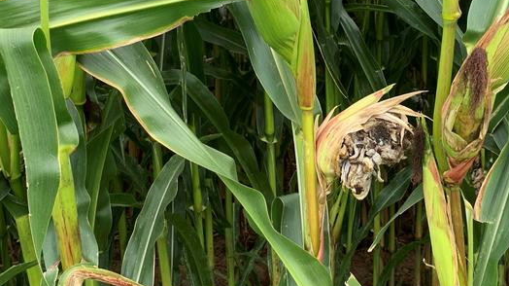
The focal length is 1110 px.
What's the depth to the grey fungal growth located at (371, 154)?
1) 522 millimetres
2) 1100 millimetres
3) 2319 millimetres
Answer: 2) 1100 millimetres
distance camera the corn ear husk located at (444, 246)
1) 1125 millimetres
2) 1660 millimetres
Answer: 1) 1125 millimetres
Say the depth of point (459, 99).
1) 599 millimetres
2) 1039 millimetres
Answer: 2) 1039 millimetres
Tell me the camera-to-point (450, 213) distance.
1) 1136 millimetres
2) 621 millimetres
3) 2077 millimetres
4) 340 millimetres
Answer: 1) 1136 millimetres
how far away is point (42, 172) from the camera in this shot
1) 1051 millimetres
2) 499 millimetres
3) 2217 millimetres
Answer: 1) 1051 millimetres
